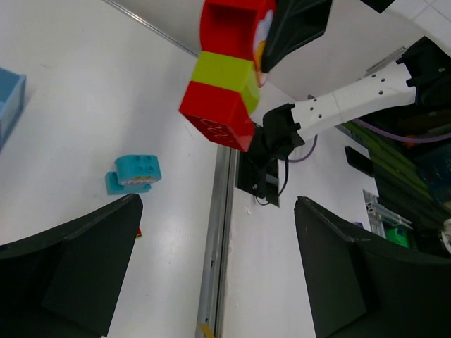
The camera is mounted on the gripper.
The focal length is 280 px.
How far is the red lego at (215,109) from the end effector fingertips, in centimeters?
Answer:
5.1cm
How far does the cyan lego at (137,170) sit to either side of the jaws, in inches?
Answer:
left: 4.5in
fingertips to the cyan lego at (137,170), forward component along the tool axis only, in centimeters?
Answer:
15.6cm
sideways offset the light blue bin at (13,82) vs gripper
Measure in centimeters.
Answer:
left: 27.2cm
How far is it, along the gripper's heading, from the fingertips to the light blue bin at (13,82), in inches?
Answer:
9.1in
